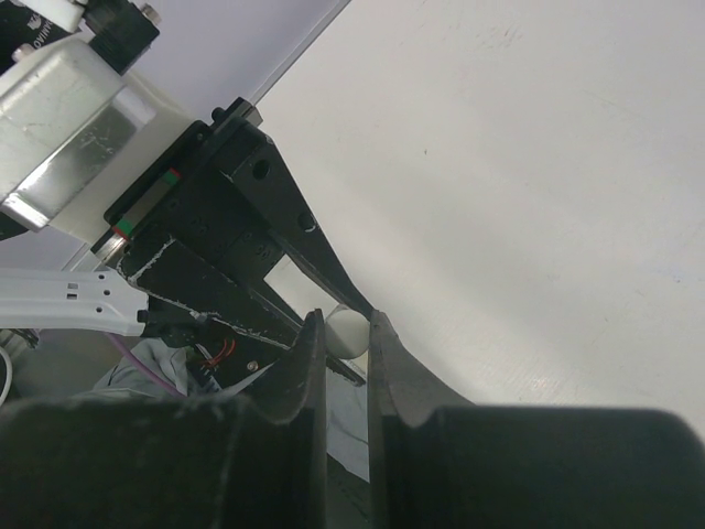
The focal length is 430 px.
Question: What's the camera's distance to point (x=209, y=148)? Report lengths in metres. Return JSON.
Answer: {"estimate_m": 0.154}

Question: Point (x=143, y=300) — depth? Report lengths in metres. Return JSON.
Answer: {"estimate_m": 0.438}

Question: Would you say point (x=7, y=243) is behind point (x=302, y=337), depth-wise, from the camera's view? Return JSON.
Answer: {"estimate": true}

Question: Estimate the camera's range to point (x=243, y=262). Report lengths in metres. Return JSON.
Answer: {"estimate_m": 0.201}

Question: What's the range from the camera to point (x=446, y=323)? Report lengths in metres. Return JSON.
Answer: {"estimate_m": 0.493}

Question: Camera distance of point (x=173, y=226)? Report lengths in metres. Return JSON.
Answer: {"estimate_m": 0.157}

